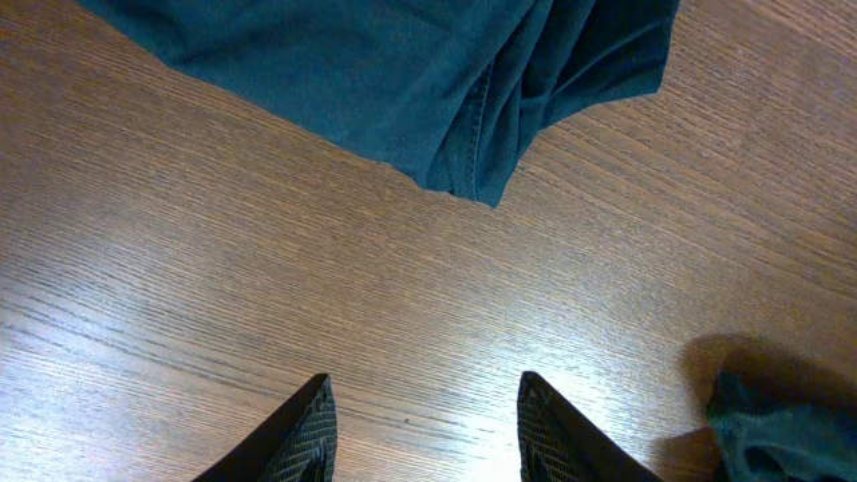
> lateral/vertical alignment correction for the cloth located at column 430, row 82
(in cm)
0 centimetres to the right, 6 centimetres up.
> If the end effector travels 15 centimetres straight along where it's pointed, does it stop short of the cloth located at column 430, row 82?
No.
